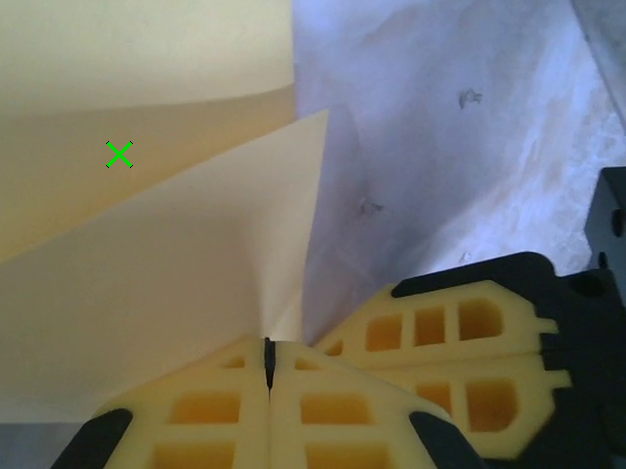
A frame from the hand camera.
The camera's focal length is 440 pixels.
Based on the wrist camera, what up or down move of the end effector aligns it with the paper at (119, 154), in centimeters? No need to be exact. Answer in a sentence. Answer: Aligning the fingers with the paper at (119, 154), as seen in the wrist camera, takes a vertical move of 5 cm up.
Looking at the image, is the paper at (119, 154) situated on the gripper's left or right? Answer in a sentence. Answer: To line up with the paper at (119, 154), the gripper must shift left.
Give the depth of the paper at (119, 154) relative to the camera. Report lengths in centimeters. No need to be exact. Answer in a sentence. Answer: The distance from the camera to the paper at (119, 154) is 7 cm.
